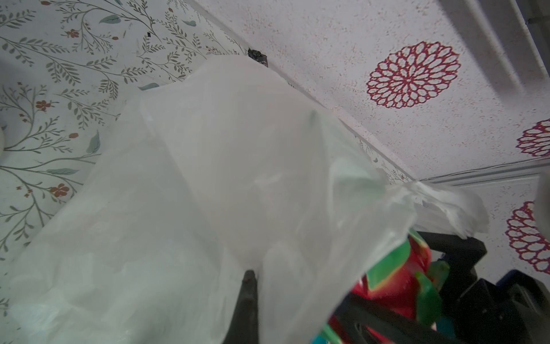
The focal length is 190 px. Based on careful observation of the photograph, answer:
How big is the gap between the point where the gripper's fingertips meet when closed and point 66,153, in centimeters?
30.7

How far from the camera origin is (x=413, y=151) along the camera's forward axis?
0.643 meters

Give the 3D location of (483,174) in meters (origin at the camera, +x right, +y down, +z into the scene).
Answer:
(0.732, 0.011, 0.635)

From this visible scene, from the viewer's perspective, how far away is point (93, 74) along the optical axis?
0.942 feet

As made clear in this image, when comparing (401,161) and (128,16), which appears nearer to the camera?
(128,16)

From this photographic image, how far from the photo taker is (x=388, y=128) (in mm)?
590

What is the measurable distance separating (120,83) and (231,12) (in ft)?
0.949

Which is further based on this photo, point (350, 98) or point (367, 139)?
point (367, 139)

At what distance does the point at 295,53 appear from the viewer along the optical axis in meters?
0.473

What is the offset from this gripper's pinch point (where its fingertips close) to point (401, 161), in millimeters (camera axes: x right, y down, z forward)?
(506, -81, 599)

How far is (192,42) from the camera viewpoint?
0.385 meters

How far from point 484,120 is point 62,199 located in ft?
2.844

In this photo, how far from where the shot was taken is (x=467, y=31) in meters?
0.358

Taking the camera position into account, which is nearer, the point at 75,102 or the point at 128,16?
the point at 75,102

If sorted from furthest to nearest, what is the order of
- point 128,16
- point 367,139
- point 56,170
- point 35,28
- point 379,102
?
point 367,139, point 379,102, point 128,16, point 35,28, point 56,170

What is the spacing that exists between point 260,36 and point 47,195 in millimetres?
476

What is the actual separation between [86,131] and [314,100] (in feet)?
1.722

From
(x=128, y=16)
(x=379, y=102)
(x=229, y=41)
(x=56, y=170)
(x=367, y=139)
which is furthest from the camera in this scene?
(x=367, y=139)

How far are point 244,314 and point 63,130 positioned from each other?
332mm

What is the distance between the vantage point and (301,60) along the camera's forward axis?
1.592ft

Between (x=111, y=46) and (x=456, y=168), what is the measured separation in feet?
3.240

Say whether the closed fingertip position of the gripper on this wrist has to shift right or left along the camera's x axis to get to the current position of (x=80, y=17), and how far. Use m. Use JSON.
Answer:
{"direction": "left", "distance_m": 0.283}

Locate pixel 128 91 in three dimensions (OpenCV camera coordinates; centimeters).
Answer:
(-21.1, -11.8, 30.4)

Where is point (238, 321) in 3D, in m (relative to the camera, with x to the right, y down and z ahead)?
(-0.008, 0.049, 0.066)

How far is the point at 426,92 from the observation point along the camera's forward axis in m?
0.471

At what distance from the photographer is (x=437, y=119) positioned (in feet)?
1.717
